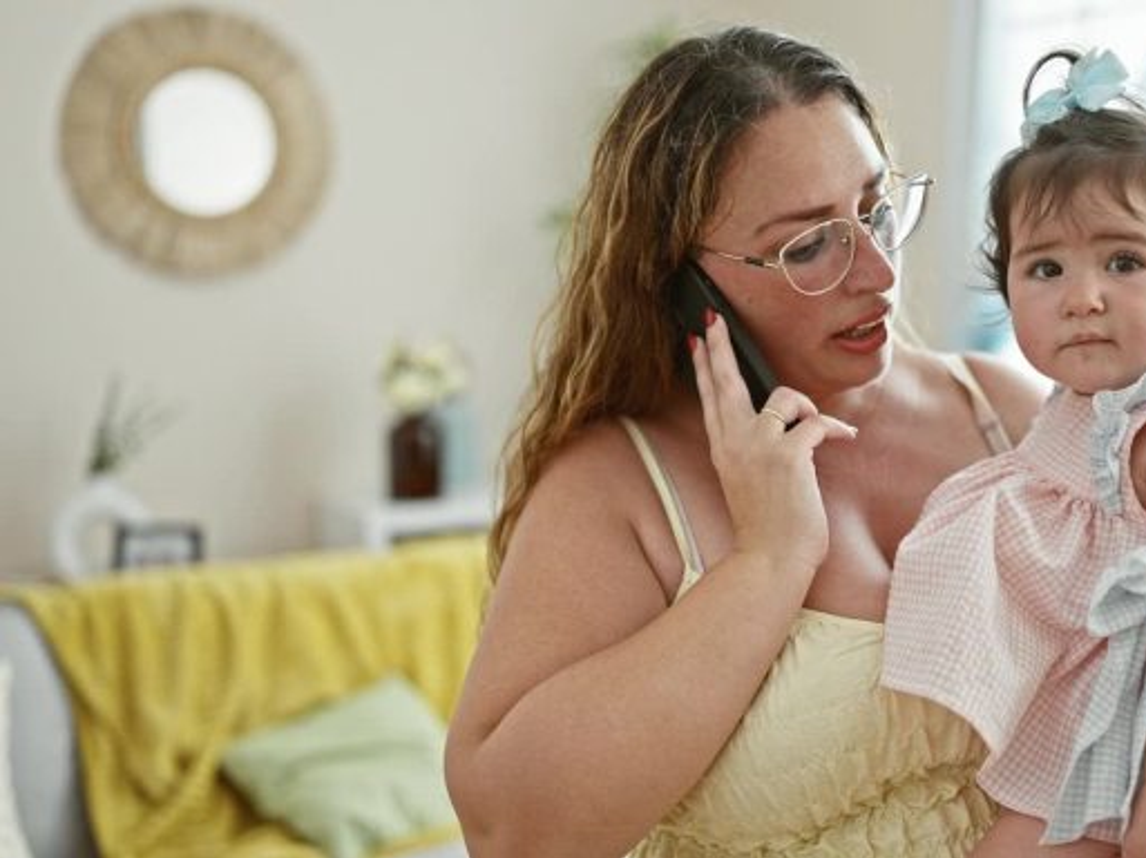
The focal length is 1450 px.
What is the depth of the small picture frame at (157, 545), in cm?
361.9
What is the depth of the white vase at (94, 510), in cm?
363.9
